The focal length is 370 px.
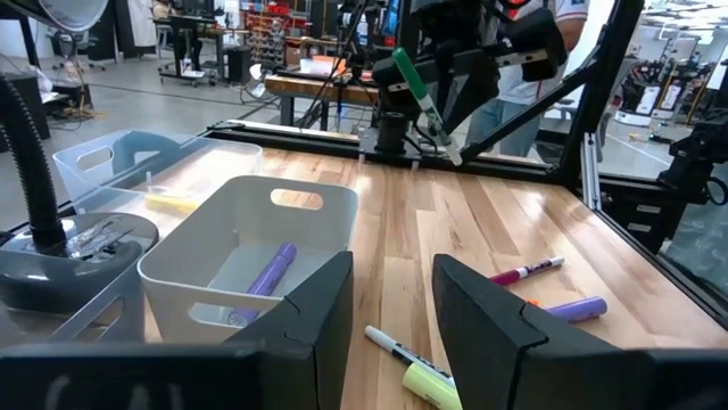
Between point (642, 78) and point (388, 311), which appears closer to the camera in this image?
point (388, 311)

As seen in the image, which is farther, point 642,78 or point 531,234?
point 642,78

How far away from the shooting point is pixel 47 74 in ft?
12.152

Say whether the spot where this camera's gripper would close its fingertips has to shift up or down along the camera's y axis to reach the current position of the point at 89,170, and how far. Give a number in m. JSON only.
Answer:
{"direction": "up", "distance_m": 0.065}

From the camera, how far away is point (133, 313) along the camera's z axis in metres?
0.262

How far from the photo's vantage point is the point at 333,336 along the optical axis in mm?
71

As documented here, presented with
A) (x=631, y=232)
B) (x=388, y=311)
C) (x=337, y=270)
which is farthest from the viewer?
(x=631, y=232)

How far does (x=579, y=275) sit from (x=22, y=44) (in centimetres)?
502.4

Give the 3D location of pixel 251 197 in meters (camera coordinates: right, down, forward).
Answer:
(-0.125, -0.012, 0.403)

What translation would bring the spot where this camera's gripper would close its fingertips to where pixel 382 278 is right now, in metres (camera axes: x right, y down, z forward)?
(0.007, 0.056, 0.288)

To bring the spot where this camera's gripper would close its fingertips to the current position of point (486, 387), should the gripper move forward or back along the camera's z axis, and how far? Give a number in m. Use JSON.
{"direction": "back", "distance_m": 0.037}

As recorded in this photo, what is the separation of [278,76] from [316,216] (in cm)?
159.6

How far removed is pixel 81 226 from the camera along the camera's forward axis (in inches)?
14.43

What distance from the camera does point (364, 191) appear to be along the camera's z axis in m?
0.606

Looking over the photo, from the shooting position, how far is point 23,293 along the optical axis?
0.287 metres

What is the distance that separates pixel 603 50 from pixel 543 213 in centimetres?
31.3

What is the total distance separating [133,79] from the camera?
201.65 inches

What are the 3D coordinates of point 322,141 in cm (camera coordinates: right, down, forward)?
(-9.5, -14.3, 79.5)

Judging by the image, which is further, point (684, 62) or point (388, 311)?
point (684, 62)

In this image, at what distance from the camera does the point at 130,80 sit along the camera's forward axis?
5.080 meters

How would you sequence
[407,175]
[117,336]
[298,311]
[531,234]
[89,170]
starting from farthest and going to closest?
[407,175] → [531,234] → [89,170] → [117,336] → [298,311]

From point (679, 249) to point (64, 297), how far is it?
309.9 cm

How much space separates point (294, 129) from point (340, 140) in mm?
157

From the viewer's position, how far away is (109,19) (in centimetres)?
542.6

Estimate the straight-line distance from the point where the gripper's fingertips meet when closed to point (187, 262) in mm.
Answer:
248

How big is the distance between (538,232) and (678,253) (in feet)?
8.467

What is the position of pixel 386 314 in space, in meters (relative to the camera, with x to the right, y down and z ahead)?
(0.018, 0.100, 0.345)
